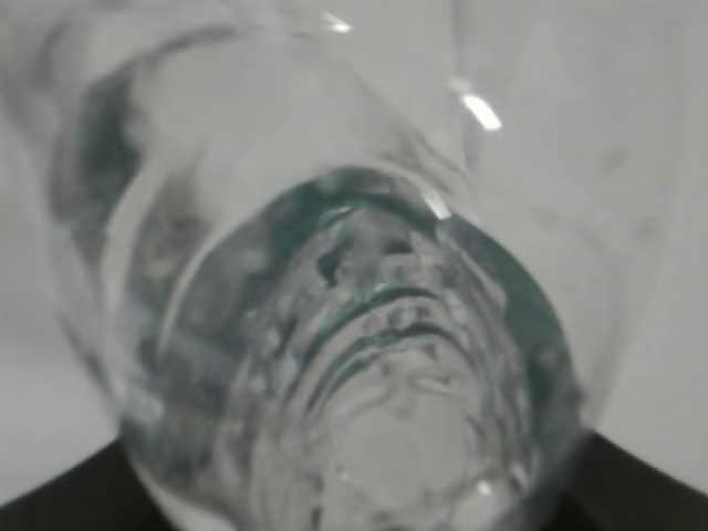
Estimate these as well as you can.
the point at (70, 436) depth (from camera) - 0.284 meters
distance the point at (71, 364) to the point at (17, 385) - 0.027 meters
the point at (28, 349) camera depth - 0.282 meters
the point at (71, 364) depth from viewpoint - 0.294 meters
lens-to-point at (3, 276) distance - 0.284 meters
